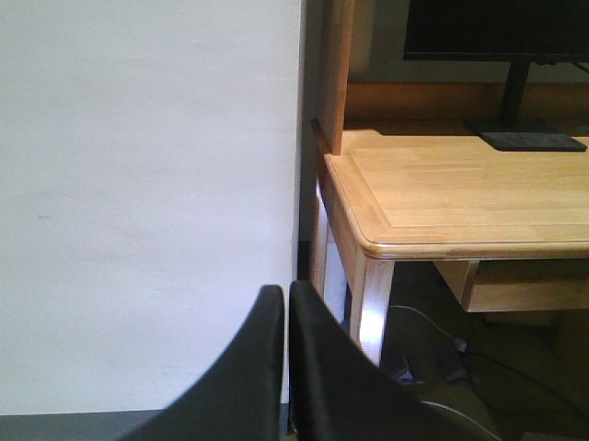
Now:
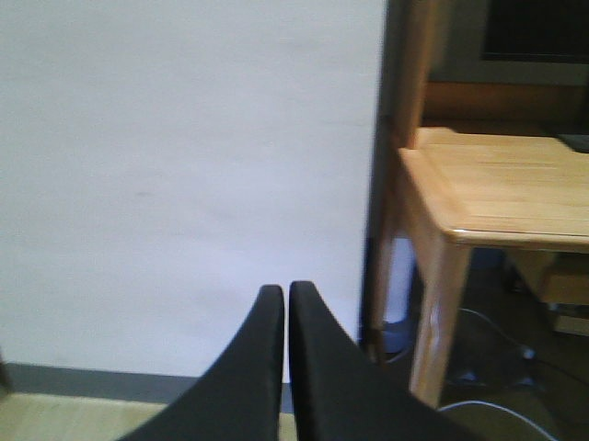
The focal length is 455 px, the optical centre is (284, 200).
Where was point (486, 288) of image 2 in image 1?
[421, 283]
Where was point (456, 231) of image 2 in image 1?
[377, 246]
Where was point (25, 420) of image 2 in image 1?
out of view
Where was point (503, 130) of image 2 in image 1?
[428, 131]
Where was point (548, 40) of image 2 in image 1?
[466, 41]
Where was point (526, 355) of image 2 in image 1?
[460, 348]
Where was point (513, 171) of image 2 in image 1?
[436, 175]
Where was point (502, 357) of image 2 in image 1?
[438, 352]
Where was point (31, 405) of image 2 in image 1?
out of view
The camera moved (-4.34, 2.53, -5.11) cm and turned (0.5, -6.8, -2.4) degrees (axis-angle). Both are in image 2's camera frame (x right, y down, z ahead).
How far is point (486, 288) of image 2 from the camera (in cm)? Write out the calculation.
Same point in image 1: (421, 283)
Lens distortion: small
Corrected for the turn = (421, 283) rotated by (-0.5, 6.8, 2.4) degrees = (479, 298)
Shift in y = 298 - 288 = 10 px
Pixels from centre = 298 - 200 = 98 px
Depth = (focal length * move down - pixels from centre * move ahead) / shift = (455 * 2.53 - 98 * (-5.11)) / 10 = (1151.15 - (-500.78)) / 10 = 1651.93 / 10 = 165.2 cm
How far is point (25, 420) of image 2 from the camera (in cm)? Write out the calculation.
Same point in image 1: out of view, so can't triangulate
Depth ~ 116.2 cm
